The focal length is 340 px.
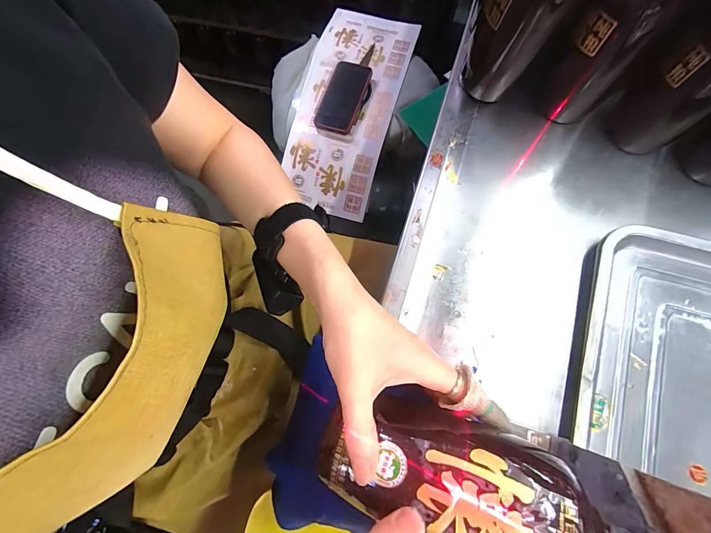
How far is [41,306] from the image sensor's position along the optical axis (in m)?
0.16

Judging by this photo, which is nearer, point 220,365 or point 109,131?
point 109,131

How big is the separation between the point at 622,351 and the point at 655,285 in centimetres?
8.3

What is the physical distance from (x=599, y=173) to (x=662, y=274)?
131 mm

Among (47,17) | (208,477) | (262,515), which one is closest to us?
(47,17)

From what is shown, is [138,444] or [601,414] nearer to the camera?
[138,444]

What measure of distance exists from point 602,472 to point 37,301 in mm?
373

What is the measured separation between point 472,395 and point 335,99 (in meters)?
0.68

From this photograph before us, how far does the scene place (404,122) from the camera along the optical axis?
0.73m

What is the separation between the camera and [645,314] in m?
0.36

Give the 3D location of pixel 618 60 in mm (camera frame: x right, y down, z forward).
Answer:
(285, -223, 369)

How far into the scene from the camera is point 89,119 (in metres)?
0.17

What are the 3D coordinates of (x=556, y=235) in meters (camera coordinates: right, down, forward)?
(0.232, -0.035, 0.393)

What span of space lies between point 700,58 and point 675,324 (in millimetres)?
253

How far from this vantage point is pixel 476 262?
383 millimetres

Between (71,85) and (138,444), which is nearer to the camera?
(71,85)

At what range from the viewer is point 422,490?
0.21 m

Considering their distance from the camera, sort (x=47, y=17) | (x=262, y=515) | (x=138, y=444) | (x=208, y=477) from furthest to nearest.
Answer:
(x=208, y=477) > (x=262, y=515) > (x=138, y=444) > (x=47, y=17)

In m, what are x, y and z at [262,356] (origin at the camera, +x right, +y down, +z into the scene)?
(-0.104, 0.101, 0.381)

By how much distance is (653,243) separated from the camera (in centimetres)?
36.4

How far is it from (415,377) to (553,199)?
29.9 centimetres

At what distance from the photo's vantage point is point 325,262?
0.25 metres

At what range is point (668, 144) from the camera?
406mm
